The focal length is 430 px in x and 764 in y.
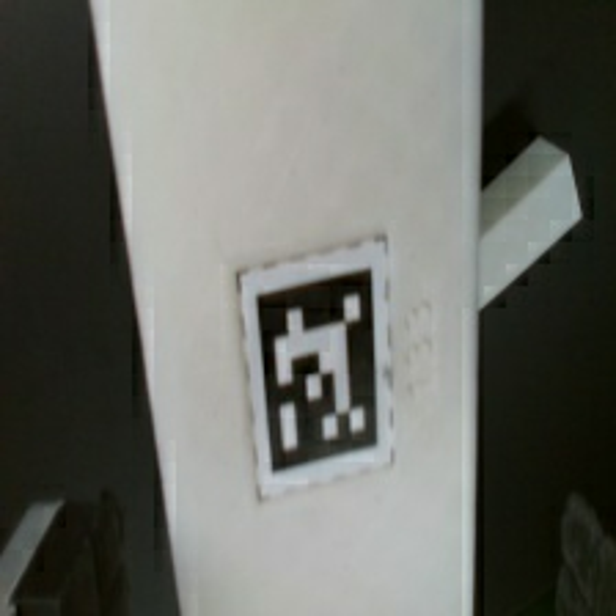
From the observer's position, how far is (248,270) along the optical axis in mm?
73

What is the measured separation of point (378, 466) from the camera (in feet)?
0.27

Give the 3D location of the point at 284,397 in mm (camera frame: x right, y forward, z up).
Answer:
(-5, 78, -10)

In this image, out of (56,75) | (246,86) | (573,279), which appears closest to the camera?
(246,86)

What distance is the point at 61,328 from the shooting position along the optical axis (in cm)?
25.6

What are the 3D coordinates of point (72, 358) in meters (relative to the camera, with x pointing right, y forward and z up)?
(-0.143, 0.261, -0.019)

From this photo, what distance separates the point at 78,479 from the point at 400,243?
271 millimetres

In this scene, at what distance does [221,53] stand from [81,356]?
234mm

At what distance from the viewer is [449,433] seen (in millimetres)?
81

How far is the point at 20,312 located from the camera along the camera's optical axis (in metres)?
0.25

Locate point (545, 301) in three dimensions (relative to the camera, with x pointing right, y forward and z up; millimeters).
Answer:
(139, 260, 1)

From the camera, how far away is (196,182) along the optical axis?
70 mm

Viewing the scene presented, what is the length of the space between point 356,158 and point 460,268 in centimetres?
2.1

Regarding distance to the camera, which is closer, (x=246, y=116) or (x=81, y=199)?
(x=246, y=116)

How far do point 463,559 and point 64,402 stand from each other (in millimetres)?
255

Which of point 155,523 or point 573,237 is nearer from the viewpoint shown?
point 573,237

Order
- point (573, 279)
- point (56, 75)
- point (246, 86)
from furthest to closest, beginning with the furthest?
1. point (573, 279)
2. point (56, 75)
3. point (246, 86)

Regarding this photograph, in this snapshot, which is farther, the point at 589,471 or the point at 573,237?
the point at 589,471

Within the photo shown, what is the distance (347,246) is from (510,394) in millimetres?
234

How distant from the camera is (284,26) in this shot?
0.215 feet

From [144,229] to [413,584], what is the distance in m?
0.06

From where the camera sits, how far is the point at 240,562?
8.5cm

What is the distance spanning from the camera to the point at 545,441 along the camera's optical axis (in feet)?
0.92
